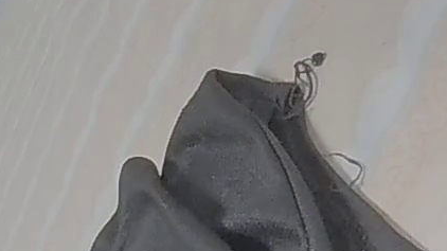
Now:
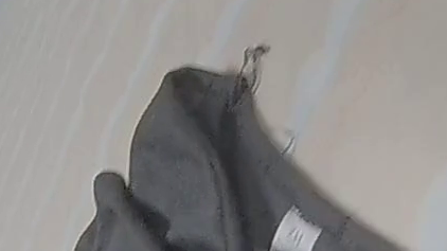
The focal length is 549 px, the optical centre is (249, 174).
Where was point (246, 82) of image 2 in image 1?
[299, 92]
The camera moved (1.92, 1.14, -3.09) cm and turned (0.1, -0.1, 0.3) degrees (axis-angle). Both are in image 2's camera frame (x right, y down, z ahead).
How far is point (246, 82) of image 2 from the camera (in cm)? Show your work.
Same point in image 1: (299, 92)
Lens distortion: small
Without the rotation = (299, 92) rotated by (-0.1, 0.1, -0.3) degrees = (300, 93)
Parallax in x = 300 - 246 = 54 px
Pixels from centre = 300 - 249 = 51 px
Depth = (focal length * move right - pixels from centre * move ahead) / parallax = (549 * 1.92 - 51 * (-3.09)) / 54 = (1054.08 - (-157.59)) / 54 = 1211.67 / 54 = 22.4 cm
